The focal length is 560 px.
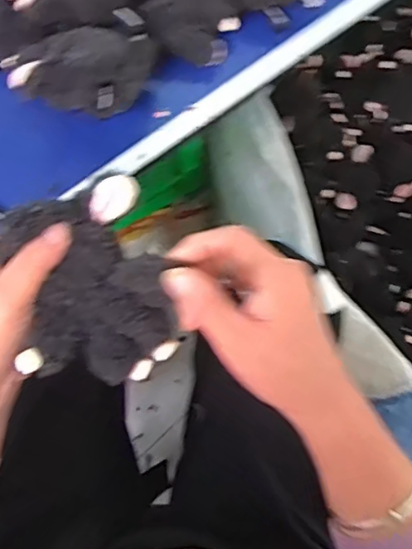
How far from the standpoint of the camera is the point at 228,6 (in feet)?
1.69

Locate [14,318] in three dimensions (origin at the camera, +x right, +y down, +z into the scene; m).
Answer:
(-0.119, 0.027, 0.342)

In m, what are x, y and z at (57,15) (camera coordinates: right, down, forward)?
(-0.127, -0.221, 0.458)

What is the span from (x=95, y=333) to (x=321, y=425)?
15.0cm

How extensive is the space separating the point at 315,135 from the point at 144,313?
75.3 centimetres

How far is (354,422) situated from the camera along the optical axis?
35.1 centimetres

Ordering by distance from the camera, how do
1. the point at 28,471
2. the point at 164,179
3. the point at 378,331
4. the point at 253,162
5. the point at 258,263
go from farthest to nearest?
the point at 164,179 > the point at 253,162 > the point at 378,331 > the point at 28,471 > the point at 258,263

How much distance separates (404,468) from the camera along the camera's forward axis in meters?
0.36

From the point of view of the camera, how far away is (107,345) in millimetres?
357

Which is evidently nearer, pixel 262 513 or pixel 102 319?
pixel 102 319

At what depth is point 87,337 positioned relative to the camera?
353 millimetres

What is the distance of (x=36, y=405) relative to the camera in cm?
47.9

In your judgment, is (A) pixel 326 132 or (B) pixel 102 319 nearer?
(B) pixel 102 319

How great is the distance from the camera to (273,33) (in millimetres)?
542

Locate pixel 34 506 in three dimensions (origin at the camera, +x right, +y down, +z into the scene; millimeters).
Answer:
(-146, 196, 475)

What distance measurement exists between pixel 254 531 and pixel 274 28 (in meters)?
0.48

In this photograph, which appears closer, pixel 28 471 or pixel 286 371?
pixel 286 371

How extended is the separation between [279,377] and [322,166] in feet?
2.40

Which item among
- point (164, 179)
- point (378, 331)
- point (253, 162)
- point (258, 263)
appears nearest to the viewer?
point (258, 263)

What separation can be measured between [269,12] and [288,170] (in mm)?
355

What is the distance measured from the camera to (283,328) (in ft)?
1.09

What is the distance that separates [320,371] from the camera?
342 millimetres

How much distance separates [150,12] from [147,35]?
0.062 feet
